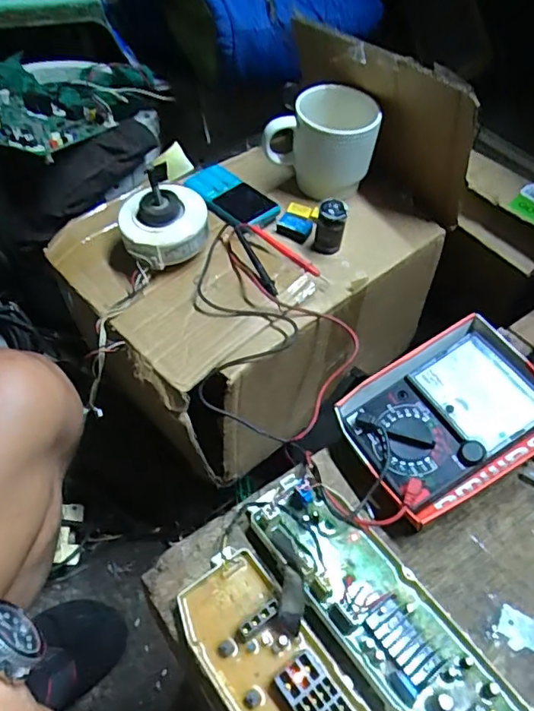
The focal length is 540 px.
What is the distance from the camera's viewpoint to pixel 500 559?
1.453 ft

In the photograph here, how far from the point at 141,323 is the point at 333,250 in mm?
218

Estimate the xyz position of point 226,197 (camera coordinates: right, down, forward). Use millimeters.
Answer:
(-47, -184, 628)

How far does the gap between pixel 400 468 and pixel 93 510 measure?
44.7cm

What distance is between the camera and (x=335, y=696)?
1.161 ft

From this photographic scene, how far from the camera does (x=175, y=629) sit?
39.2cm

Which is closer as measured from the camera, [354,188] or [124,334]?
[124,334]

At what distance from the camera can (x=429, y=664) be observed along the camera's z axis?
1.237 feet

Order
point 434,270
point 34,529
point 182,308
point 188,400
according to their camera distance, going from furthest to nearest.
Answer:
point 434,270 → point 182,308 → point 188,400 → point 34,529

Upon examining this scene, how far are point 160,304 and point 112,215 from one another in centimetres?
14.2

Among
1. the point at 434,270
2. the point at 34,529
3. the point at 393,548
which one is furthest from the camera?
the point at 434,270

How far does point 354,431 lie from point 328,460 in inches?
1.54

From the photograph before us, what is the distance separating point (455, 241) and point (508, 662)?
1.465ft

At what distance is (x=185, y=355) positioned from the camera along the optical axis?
499 millimetres

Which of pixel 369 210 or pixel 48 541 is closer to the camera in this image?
pixel 48 541

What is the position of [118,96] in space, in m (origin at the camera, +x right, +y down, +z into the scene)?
(-0.192, -0.334, 0.698)

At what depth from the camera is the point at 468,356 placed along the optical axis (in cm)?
48.6

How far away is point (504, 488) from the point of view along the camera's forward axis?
48.5 cm

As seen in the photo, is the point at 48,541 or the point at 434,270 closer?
the point at 48,541

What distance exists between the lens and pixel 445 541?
1.481ft

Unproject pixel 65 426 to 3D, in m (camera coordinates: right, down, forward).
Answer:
(-0.151, 0.053, 0.406)

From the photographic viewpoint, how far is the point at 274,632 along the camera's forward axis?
38.1 centimetres

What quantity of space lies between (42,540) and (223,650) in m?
0.162
